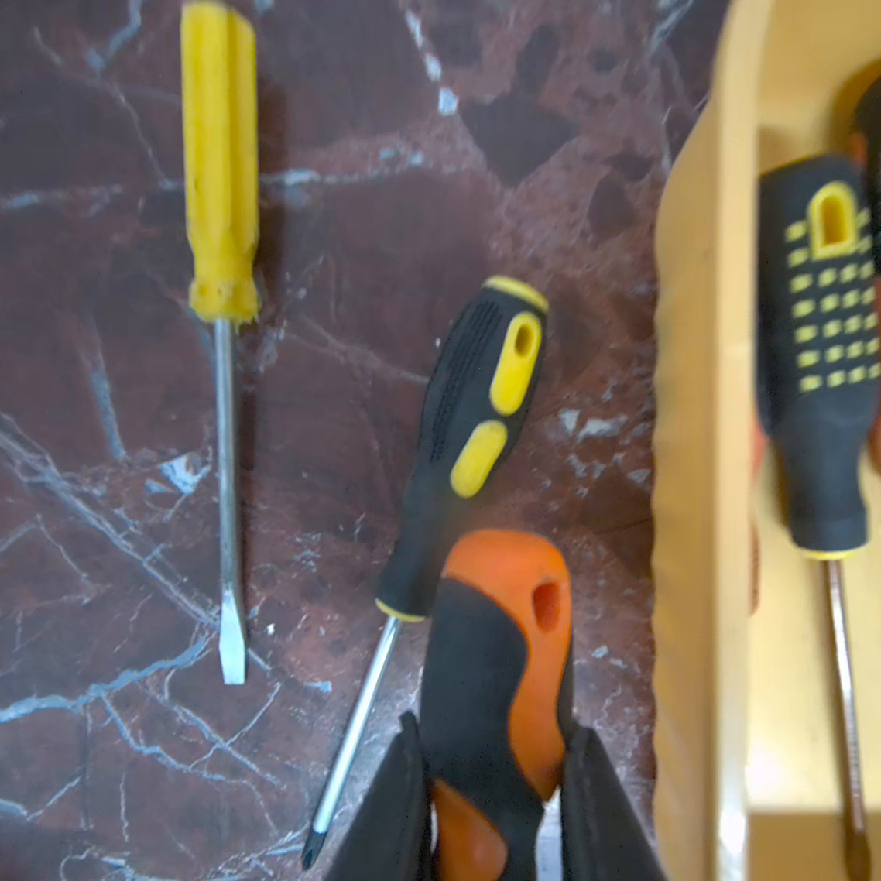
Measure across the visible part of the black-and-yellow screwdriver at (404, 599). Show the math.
True size ≈ 16.1 cm
Endpoints: (307, 867), (520, 282)
Size in the image = √((520 - 307)² + (867 - 282)²) = 623 px
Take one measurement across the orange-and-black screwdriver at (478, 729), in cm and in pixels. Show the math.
True size ≈ 2.4 cm
Endpoints: (419, 729), (571, 729)
Size in the image = 571 - 419 = 152 px
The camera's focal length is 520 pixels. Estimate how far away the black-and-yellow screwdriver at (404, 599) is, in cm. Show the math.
Distance = focal length · true size / size in the image = 520 · 16.1 / 623 = 13.4 cm
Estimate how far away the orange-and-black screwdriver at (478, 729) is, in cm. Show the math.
Distance = focal length · true size / size in the image = 520 · 2.4 / 152 = 8.2 cm
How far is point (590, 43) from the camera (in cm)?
14.7
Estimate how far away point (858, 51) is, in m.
0.13
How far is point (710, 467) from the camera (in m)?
0.09
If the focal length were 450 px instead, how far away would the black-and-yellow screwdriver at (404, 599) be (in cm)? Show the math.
Distance = focal length · true size / size in the image = 450 · 16.1 / 623 = 11.6 cm
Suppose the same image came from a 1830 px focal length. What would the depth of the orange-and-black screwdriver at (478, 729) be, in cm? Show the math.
Distance = focal length · true size / size in the image = 1830 · 2.4 / 152 = 28.9 cm
